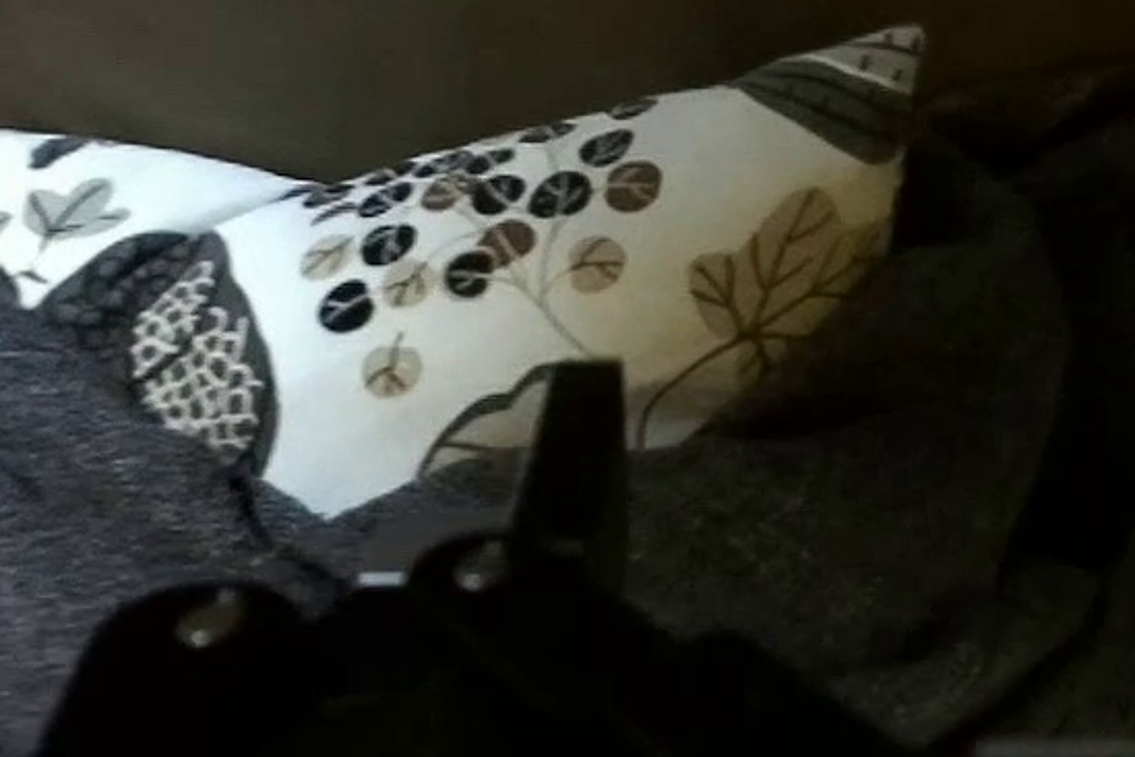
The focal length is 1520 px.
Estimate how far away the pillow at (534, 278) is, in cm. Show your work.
Actual span ~ 30.7 cm
Edge pixels: (69, 326), (886, 243)
Apparent span = sqrt((886 - 69)**2 + (326 - 243)**2) = 821 px
Distance = focal length * actual span / apparent span = 1520 * 30.7 / 821 = 56.8 cm
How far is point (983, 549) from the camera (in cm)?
56.1
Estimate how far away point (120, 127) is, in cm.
63.0
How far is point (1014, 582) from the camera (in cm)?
57.4
